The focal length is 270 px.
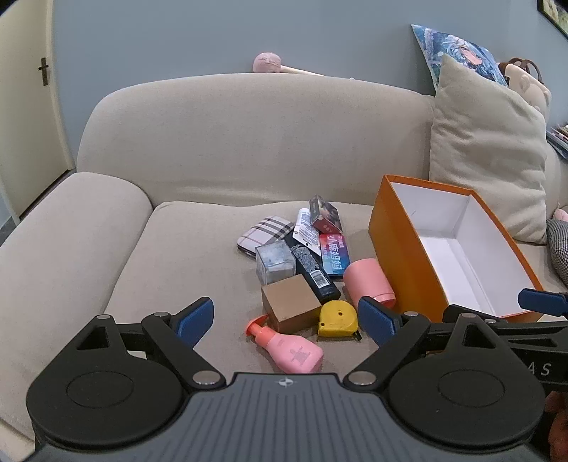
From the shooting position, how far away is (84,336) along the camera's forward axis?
0.07 meters

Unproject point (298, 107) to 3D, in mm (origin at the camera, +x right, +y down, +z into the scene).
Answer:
(29, -276, 511)

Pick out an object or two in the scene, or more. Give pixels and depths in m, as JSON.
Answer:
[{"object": "plaid case", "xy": [265, 231], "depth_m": 0.430}, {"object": "pink cup", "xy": [367, 281], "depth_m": 0.319}, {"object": "beige cushion", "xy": [490, 153], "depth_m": 0.446}, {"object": "yellow tape measure", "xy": [337, 318], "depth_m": 0.312}, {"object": "empty orange box", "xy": [401, 256], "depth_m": 0.330}, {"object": "black tube", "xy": [314, 272], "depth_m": 0.350}]

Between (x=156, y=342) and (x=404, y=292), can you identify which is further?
(x=404, y=292)

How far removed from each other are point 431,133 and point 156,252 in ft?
2.08

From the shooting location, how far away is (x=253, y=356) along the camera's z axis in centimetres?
29.1

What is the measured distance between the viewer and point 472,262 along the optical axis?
1.361 feet

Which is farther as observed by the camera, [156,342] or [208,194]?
[208,194]

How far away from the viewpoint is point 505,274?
322mm

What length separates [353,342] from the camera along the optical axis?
30.6cm

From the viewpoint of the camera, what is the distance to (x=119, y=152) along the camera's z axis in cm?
49.3

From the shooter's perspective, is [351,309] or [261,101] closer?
[351,309]

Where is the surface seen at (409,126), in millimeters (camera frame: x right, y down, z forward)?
(297, -264, 535)

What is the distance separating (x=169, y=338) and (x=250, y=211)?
0.46 meters

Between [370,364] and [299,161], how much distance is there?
1.717 feet

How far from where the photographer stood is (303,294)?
30.8 cm

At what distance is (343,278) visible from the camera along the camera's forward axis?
0.35m

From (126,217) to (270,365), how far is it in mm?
386
